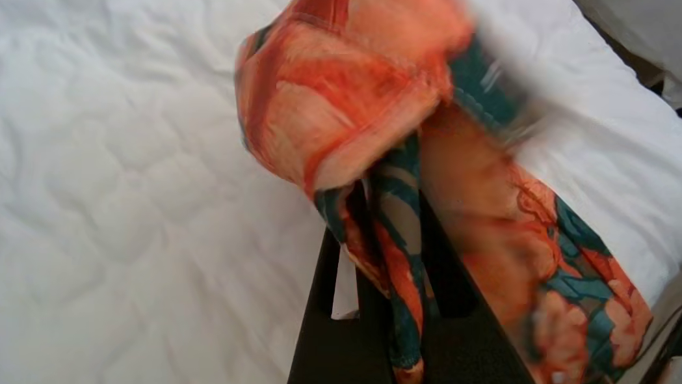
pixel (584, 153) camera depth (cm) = 54
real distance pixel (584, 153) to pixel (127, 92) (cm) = 54
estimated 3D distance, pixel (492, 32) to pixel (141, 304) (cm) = 53
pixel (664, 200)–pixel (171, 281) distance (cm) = 59
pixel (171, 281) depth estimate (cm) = 38
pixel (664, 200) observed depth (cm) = 53
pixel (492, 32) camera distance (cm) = 57
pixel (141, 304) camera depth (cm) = 37
